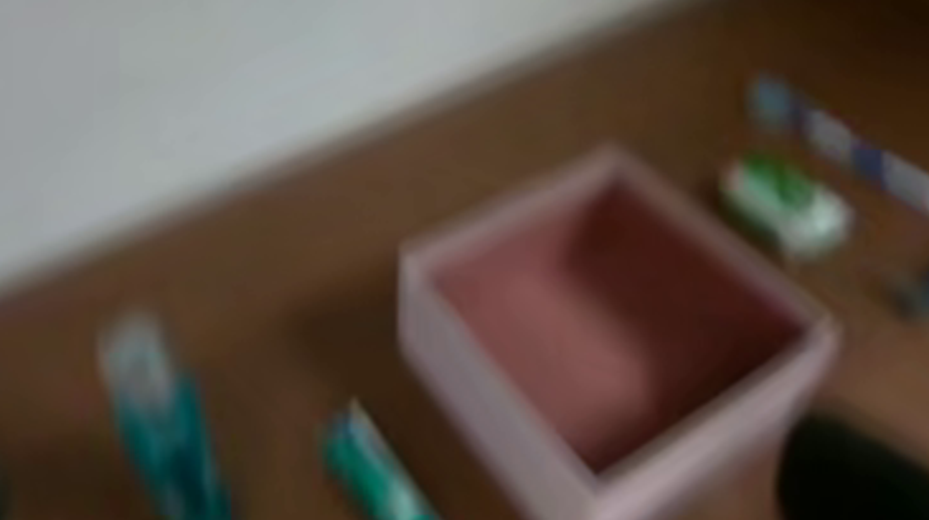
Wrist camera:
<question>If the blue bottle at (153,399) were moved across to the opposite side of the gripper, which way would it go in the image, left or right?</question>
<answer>Right</answer>
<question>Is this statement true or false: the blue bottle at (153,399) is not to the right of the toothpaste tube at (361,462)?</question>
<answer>True</answer>
